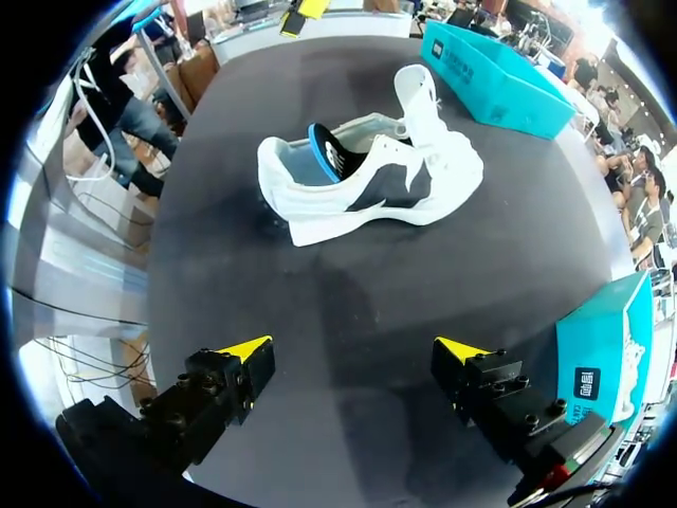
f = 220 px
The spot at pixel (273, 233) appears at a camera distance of 27 centimetres.
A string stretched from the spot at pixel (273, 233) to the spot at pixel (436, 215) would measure 21 centimetres.
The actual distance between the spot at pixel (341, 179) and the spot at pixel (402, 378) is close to 22 centimetres.
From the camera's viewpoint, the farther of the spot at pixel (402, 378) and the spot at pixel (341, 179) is the spot at pixel (402, 378).
